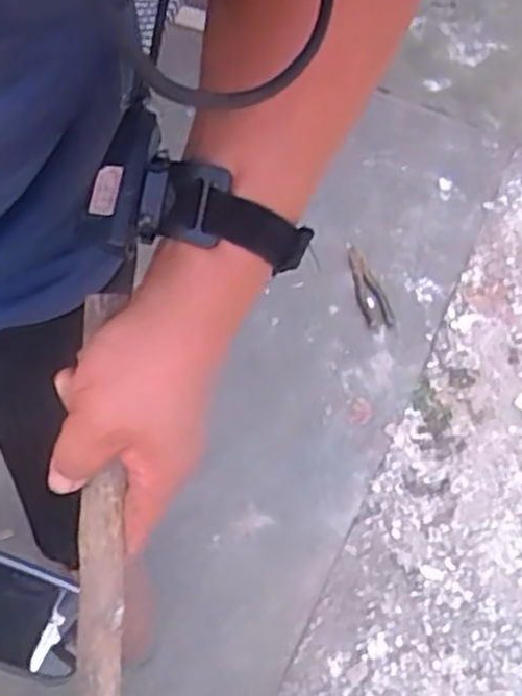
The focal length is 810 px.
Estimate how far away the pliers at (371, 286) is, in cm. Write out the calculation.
Opposite edges: (350, 246), (386, 331)
Real size across the view ~ 15.3 cm
Apparent size = sqrt((386 - 350)**2 + (331 - 246)**2) = 92 px
Depth = focal length * real size / apparent size = 810 * 15.3 / 92 = 134.7 cm
